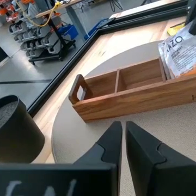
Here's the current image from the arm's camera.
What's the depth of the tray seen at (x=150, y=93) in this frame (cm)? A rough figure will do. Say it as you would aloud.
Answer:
twenty-seven centimetres
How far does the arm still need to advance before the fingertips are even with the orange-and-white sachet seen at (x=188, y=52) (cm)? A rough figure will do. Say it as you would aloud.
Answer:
fifteen centimetres
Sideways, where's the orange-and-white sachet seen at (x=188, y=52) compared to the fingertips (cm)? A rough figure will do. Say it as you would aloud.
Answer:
ten centimetres right
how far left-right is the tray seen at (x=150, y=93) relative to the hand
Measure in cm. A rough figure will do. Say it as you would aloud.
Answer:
five centimetres right
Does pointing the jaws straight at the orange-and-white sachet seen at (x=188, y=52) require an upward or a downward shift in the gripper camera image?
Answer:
up
